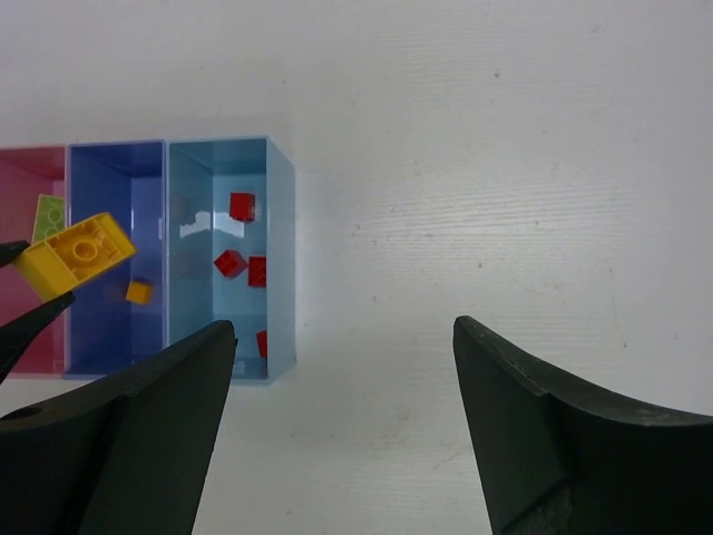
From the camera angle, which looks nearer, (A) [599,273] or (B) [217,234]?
(A) [599,273]

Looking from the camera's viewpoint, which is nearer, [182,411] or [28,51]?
[182,411]

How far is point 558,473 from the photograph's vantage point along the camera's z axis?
0.071m

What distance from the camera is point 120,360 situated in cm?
35.4

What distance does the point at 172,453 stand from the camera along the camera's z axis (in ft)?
0.329

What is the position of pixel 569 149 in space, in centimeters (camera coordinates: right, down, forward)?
(16.6, -9.5, 34.3)

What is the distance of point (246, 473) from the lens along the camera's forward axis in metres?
0.361

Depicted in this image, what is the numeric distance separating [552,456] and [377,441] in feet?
0.975

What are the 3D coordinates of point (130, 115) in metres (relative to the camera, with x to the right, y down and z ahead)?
(-0.200, -0.136, 0.382)

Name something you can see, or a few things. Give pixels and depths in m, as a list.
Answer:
- light blue container [280,222]: 0.319 m

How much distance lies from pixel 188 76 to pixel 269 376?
269 millimetres

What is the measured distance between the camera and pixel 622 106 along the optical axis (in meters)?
0.341

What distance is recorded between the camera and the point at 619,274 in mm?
337

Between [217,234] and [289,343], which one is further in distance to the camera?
[217,234]

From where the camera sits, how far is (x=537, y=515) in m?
0.080

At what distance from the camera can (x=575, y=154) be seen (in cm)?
34.3

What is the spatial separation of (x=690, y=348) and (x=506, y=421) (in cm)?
32.1

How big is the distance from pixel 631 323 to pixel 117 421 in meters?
0.360
